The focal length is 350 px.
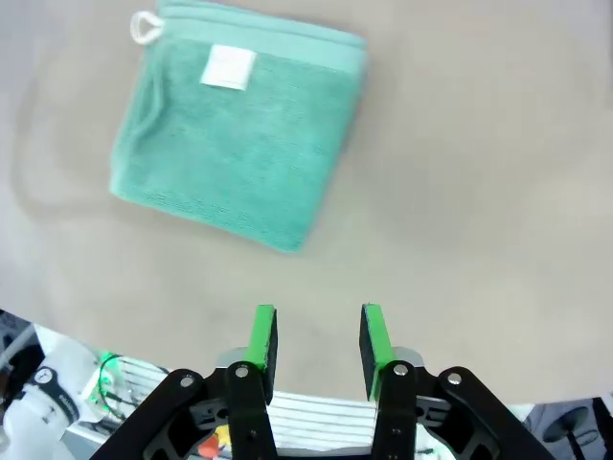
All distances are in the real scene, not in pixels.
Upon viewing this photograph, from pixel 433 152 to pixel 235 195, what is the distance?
162 millimetres

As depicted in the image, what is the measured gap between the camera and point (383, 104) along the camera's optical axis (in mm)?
253

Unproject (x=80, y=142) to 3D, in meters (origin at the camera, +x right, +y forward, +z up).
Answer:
(-0.224, 0.283, 0.092)

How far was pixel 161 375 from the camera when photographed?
583 millimetres

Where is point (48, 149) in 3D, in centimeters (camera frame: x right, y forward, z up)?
(-27.6, 28.7, 9.2)

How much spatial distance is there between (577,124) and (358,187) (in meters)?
0.217

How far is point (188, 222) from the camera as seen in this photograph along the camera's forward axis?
1.003ft

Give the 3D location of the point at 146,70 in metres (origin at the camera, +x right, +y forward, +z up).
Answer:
(-0.132, 0.239, 0.134)

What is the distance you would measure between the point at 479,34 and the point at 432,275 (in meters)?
0.215

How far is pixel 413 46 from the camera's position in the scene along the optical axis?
232mm

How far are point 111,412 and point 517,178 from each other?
774mm

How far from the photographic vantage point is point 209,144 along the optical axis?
25.3cm

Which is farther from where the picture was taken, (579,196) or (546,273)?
(546,273)

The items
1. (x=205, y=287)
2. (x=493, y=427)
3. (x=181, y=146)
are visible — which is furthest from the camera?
(x=205, y=287)

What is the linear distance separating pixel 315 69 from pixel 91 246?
0.291 meters

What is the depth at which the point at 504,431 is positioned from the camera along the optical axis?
0.072m

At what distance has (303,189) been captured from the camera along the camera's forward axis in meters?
0.266

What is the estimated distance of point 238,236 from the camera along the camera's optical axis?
30.7cm

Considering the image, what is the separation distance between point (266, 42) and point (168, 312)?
28.3cm

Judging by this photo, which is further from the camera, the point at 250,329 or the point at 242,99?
the point at 250,329

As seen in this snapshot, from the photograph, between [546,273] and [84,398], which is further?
[84,398]

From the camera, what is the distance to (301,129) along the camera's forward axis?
246mm

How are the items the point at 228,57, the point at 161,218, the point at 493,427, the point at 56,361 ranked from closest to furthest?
the point at 493,427, the point at 228,57, the point at 161,218, the point at 56,361
